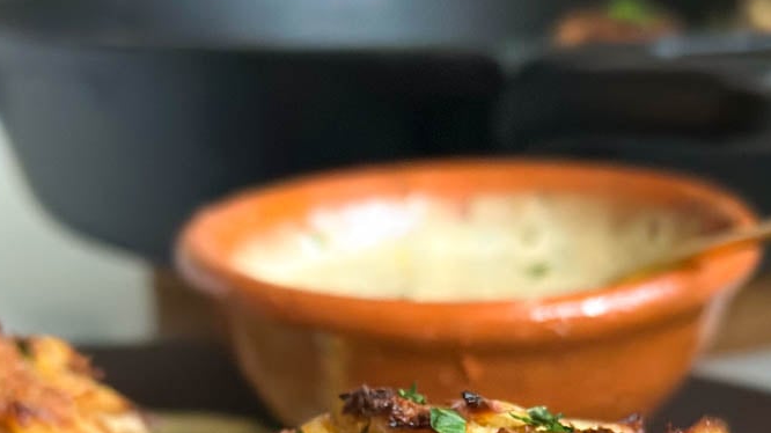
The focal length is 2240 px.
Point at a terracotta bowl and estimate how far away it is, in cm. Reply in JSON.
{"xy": [471, 335], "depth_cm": 37.6}
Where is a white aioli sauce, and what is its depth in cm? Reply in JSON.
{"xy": [467, 248], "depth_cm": 44.4}
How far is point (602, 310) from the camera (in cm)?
38.0
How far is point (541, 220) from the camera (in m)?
0.446
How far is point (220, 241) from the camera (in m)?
0.417
